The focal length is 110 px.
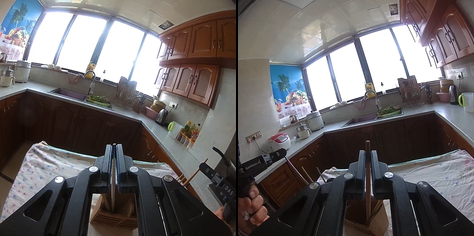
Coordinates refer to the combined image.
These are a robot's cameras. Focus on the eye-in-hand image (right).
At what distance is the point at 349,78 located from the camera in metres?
1.98

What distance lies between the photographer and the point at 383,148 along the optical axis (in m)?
1.26

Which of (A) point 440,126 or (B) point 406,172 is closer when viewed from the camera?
(B) point 406,172

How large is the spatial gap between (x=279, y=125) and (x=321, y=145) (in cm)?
75.6

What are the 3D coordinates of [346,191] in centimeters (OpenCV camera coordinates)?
(-0.8, 5.1, 6.7)

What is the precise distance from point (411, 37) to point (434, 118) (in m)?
1.32

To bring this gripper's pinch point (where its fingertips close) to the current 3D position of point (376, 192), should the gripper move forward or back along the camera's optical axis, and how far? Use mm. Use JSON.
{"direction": "back", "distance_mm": 62}

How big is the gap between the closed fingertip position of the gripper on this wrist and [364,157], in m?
0.02

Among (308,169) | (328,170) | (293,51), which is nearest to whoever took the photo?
(328,170)

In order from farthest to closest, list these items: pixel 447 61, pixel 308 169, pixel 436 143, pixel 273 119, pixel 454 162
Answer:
pixel 273 119, pixel 308 169, pixel 436 143, pixel 447 61, pixel 454 162

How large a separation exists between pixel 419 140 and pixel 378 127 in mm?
490

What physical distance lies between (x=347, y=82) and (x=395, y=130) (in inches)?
51.87

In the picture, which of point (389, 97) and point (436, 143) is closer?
point (436, 143)

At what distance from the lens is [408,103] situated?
1384 millimetres

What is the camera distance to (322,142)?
4.782ft

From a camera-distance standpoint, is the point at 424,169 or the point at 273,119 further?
the point at 273,119

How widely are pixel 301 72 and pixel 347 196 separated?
2.68m

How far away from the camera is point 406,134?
111.9cm

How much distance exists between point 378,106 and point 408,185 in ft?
5.05

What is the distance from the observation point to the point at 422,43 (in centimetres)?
112.5

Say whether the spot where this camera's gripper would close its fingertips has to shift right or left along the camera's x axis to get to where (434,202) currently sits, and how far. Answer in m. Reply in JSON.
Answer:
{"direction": "right", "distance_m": 0.036}

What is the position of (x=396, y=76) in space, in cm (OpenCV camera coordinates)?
(65.2, -69.4, 166.0)

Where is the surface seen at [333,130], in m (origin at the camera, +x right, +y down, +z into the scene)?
(-0.303, 0.158, 1.448)

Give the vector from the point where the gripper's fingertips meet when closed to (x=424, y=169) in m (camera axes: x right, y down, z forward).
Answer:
(0.272, 0.172, 0.247)

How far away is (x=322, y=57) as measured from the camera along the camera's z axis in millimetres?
2009

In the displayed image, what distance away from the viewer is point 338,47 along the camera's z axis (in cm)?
185.1

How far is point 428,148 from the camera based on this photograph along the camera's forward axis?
1.05 meters
